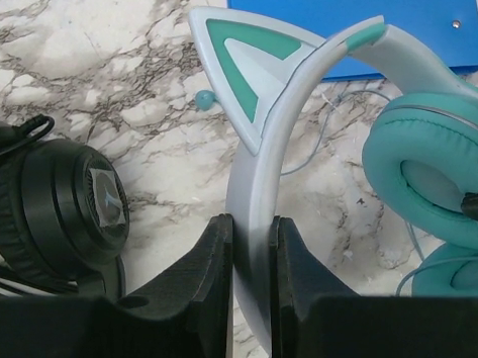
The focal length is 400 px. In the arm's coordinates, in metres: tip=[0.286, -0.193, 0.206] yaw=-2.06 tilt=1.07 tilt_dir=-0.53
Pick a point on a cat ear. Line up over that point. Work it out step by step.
Cat ear: at (250, 53)
Going straight down, the gripper lands at: (257, 227)
Gap right in the image ≈ -0.003 m
Gap up in the image ≈ 0.062 m
Image right, in the arm's axes = (cos(yaw), sin(yaw)) = (cos(-2.06), sin(-2.06)) = (-0.470, -0.883)
Image up, in the arm's axes = (-sin(yaw), cos(yaw)) = (0.883, -0.470)
Move = gap right × image right + gap up × image up = -0.003 × (-0.470, -0.883) + 0.062 × (0.883, -0.470) = (0.056, -0.026) m
New position = tip + move = (0.286, -0.193) + (0.056, -0.026) = (0.342, -0.219) m
Distance to move = √(0.056² + (-0.026)²) = 0.062 m
Lined up before moving (within 0.02 m)? 0.062 ≥ 0.02, so no
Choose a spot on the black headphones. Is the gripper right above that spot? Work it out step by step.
Black headphones: at (48, 199)
Going straight down, the gripper lands at: (257, 227)
Gap right in the image ≈ -0.122 m
Gap up in the image ≈ 0.021 m
Image right, in the arm's axes = (cos(yaw), sin(yaw)) = (cos(-2.06), sin(-2.06)) = (-0.470, -0.883)
Image up, in the arm's axes = (-sin(yaw), cos(yaw)) = (0.883, -0.470)
Move = gap right × image right + gap up × image up = -0.122 × (-0.470, -0.883) + 0.021 × (0.883, -0.470) = (0.076, 0.098) m
New position = tip + move = (0.286, -0.193) + (0.076, 0.098) = (0.362, -0.095) m
Distance to move = √(0.076² + 0.098²) = 0.124 m
Lined up (within 0.02 m)? 0.124 ≥ 0.02, so no
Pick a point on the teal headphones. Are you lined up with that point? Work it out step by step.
Teal headphones: at (448, 141)
Going straight down, the gripper lands at: (257, 227)
Gap right in the image ≈ 0.078 m
Gap up in the image ≈ 0.035 m
Image right, in the arm's axes = (cos(yaw), sin(yaw)) = (cos(-2.06), sin(-2.06)) = (-0.470, -0.883)
Image up, in the arm's axes = (-sin(yaw), cos(yaw)) = (0.883, -0.470)
Move = gap right × image right + gap up × image up = 0.078 × (-0.470, -0.883) + 0.035 × (0.883, -0.470) = (-0.006, -0.085) m
New position = tip + move = (0.286, -0.193) + (-0.006, -0.085) = (0.280, -0.278) m
Distance to move = √((-0.006)² + (-0.085)²) = 0.085 m
Lined up (within 0.02 m)? 0.085 ≥ 0.02, so no
